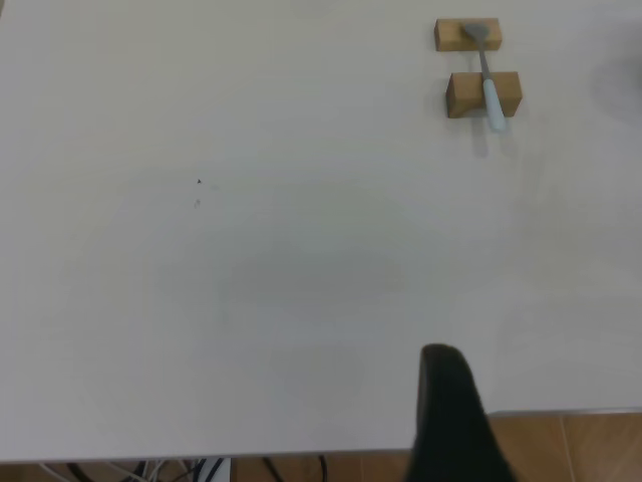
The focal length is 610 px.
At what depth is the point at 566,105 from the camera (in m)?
0.583

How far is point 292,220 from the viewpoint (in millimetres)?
529

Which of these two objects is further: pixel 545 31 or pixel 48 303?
pixel 545 31

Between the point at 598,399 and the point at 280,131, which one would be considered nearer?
the point at 598,399

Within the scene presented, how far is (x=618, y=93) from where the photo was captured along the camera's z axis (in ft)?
1.934

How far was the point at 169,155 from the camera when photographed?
1.828 feet

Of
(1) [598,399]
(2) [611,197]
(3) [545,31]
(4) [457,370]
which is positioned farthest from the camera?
(3) [545,31]

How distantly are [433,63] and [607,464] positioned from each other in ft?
3.410

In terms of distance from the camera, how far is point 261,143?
1.849ft

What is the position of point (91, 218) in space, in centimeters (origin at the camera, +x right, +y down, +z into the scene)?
(-20.2, -2.6, 52.9)

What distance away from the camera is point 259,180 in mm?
547

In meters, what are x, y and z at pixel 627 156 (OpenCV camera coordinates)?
(0.270, -0.083, 0.559)

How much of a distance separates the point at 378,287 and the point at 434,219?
0.268 ft

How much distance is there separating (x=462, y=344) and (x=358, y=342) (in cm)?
8.2

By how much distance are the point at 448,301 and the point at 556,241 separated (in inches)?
4.30

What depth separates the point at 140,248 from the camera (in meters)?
0.517

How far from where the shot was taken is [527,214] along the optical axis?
20.99 inches

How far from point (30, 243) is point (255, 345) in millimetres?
211

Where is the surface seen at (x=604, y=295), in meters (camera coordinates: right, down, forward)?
(0.224, 0.038, 0.501)

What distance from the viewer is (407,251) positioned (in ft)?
1.697

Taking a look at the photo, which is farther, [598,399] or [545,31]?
[545,31]

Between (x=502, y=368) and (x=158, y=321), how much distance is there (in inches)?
10.65

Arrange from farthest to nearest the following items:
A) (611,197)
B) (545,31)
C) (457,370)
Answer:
(545,31) > (611,197) > (457,370)
